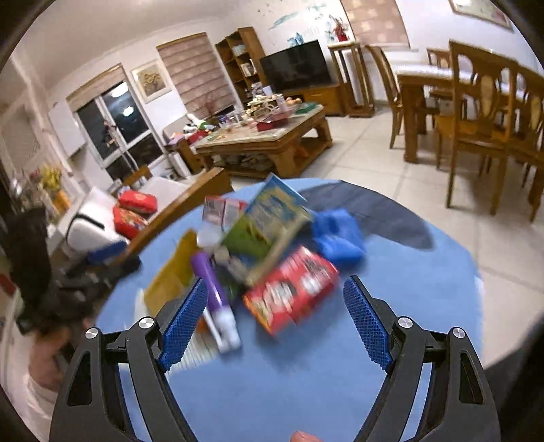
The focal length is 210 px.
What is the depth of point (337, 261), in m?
0.226
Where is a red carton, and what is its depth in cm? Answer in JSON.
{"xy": [292, 299], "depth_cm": 18.9}
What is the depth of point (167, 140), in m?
3.034
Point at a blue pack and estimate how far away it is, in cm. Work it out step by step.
Position in the image: (337, 236)
Endpoints: (313, 241), (363, 237)
Span in pixels = √((363 − 313)² + (241 − 237)²) = 50 px
True span ≈ 6.1 cm
Depth = focal length × true span ÷ span in pixels = 210 × 6.1 ÷ 50 = 25.6 cm
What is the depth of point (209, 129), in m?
2.966
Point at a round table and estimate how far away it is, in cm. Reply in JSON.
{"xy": [391, 282], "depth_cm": 19.0}
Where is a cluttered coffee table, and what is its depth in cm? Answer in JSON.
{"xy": [269, 136], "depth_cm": 152.6}
